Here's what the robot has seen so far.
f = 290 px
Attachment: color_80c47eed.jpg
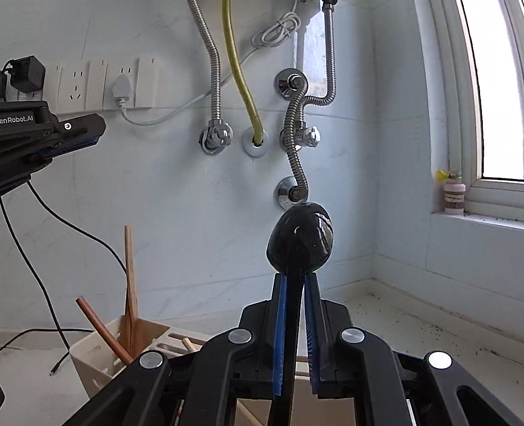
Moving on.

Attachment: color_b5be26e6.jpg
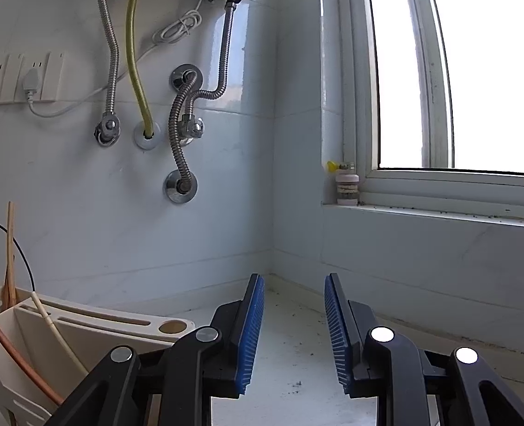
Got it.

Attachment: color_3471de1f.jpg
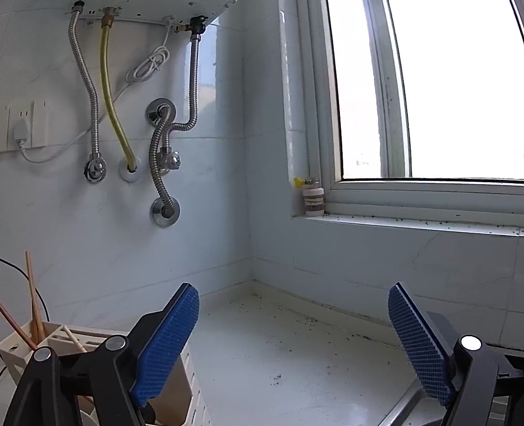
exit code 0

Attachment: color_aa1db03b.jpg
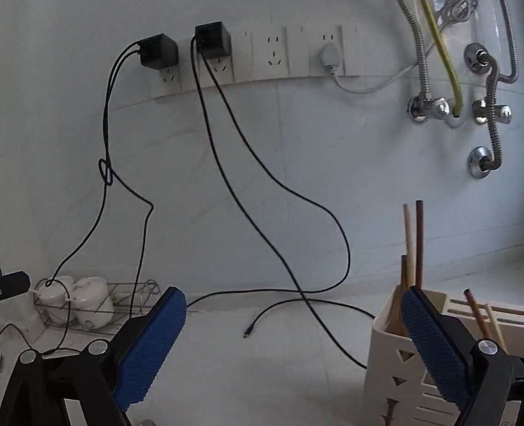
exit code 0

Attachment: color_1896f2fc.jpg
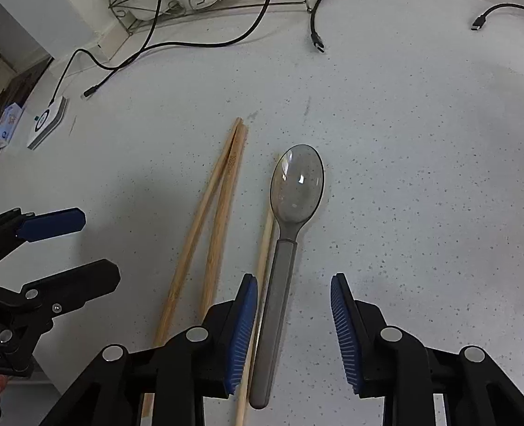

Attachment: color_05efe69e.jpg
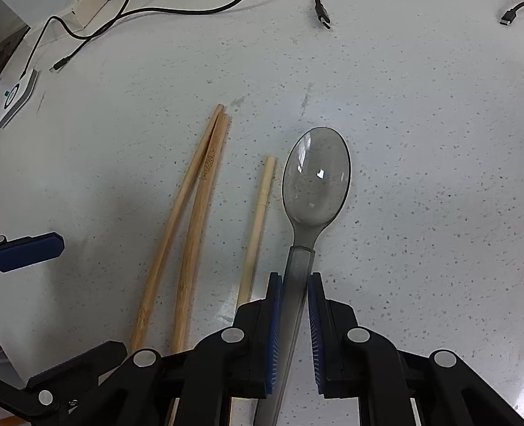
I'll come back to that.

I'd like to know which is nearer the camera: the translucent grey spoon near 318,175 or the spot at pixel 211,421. The spot at pixel 211,421
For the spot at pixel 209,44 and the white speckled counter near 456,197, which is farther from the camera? The spot at pixel 209,44
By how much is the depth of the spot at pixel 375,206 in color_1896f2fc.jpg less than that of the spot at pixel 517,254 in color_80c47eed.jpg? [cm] 14.1 centimeters
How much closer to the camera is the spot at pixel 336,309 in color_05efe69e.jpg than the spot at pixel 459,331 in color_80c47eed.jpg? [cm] 29.9 centimeters
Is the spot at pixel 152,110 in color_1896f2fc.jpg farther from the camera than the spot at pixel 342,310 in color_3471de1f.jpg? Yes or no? No
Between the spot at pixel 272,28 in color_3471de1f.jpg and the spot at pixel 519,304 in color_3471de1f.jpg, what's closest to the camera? The spot at pixel 519,304 in color_3471de1f.jpg
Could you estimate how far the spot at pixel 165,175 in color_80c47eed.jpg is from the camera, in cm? 44.1 centimeters
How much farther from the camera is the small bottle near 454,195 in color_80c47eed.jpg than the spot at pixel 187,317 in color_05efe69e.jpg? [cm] 29.2 centimeters
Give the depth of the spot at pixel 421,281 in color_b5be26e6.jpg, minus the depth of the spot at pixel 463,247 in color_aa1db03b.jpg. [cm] -10.7 centimeters
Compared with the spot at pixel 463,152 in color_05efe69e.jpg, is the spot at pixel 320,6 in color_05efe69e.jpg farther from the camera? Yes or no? Yes
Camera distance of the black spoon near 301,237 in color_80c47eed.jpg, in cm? 12.9 centimeters
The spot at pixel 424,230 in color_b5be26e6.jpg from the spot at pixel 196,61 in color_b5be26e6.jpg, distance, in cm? 51.4 centimeters
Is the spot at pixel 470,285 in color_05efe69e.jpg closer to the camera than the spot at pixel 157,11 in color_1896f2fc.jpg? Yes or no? Yes
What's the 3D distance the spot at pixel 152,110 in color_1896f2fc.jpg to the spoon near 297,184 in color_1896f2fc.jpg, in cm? 18.3 centimeters
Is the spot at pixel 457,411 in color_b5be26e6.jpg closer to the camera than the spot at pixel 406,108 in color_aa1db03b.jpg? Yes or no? Yes
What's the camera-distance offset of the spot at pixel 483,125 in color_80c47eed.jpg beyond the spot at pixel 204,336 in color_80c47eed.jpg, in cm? 21.5 centimeters
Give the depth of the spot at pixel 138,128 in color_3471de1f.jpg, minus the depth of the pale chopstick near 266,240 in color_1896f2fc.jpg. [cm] 35.2 centimeters
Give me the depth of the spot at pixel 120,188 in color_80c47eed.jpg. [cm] 41.7 centimeters
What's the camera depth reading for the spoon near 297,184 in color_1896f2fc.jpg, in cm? 16.8 centimeters
